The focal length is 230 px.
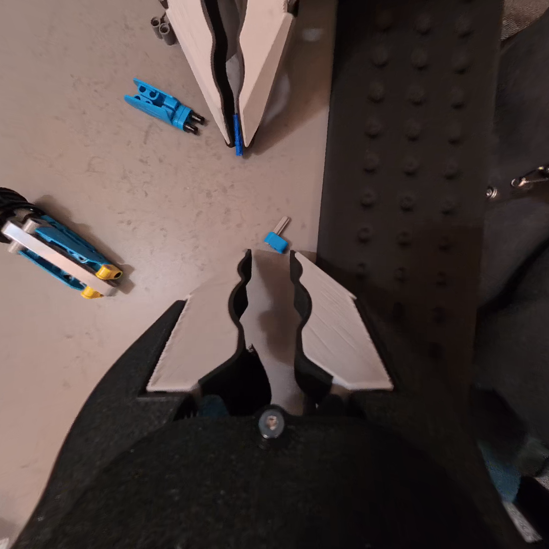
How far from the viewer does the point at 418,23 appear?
0.140 metres

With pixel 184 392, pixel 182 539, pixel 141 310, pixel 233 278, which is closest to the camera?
pixel 182 539

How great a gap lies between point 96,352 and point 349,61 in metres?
0.260

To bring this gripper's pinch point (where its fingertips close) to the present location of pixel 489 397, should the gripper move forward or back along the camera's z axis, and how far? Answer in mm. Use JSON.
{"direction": "forward", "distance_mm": 28}

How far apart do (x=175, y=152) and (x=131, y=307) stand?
0.116 metres

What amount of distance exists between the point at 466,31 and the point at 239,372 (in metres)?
0.227

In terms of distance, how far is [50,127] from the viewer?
16.8 centimetres

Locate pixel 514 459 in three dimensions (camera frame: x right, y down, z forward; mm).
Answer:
(217, 168, 208)

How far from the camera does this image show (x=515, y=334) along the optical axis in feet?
0.485

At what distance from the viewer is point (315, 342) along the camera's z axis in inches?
2.98

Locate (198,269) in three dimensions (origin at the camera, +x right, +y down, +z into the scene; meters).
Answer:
(-0.054, -0.003, 0.164)

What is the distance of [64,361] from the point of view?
6.56 inches

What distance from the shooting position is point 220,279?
0.105 metres

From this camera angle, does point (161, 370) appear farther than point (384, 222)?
No

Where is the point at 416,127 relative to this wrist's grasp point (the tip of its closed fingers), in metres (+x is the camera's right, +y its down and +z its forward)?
(0.086, -0.075, -0.013)

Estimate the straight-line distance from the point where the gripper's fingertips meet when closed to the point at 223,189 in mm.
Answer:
60

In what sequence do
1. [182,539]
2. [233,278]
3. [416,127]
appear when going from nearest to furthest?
1. [182,539]
2. [233,278]
3. [416,127]

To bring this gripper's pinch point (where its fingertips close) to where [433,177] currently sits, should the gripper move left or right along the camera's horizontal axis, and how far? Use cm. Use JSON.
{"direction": "right", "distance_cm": 9.6}

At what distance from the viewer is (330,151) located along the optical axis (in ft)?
0.498

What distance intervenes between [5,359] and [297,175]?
25.0 centimetres

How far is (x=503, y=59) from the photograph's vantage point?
0.541 feet

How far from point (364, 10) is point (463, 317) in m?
0.198

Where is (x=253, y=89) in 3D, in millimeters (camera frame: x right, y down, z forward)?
(-11, -100, 125)

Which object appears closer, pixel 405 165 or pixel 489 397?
pixel 405 165

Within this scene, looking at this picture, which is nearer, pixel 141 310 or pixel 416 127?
pixel 416 127

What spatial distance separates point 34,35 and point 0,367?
0.244 meters

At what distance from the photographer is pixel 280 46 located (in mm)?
114
